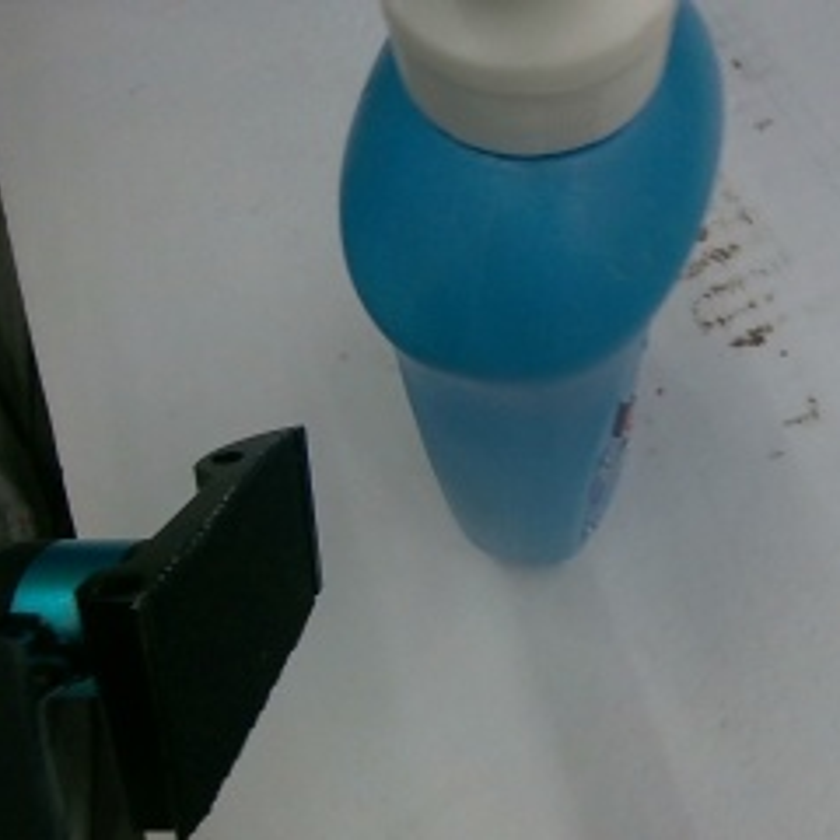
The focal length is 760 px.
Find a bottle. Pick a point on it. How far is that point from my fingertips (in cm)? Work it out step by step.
Where the fingertips would meet: at (594, 463), depth ≈ 11.2 cm
Bottle: at (533, 148), depth ≈ 9.1 cm
Forward = object depth − fingertip depth = 9.1 − 11.2 = -2.1 cm
Right of the fingertips ≈ -0.9 cm
Down from the fingertips ≈ -3.9 cm
Total distance = √(forward² + right² + down²) = √((-2.1)² + (-0.9)² + (-3.9)²) = 4.5 cm
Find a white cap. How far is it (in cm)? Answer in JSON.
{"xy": [526, 71], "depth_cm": 8.0}
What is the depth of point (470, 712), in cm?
23.2
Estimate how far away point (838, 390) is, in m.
0.266
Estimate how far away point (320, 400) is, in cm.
26.6
